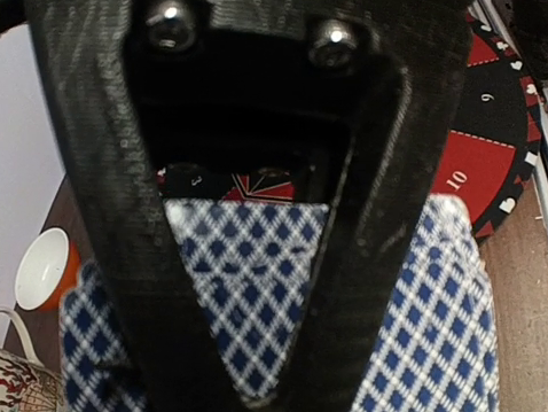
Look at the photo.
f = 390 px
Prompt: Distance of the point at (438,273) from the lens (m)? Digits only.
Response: 0.061

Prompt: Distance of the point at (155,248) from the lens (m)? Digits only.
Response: 0.043

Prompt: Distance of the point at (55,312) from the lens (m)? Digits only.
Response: 0.461

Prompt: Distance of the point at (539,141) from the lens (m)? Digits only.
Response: 0.311

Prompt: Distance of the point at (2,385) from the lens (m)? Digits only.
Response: 0.283

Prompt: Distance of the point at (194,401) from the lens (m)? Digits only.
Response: 0.045

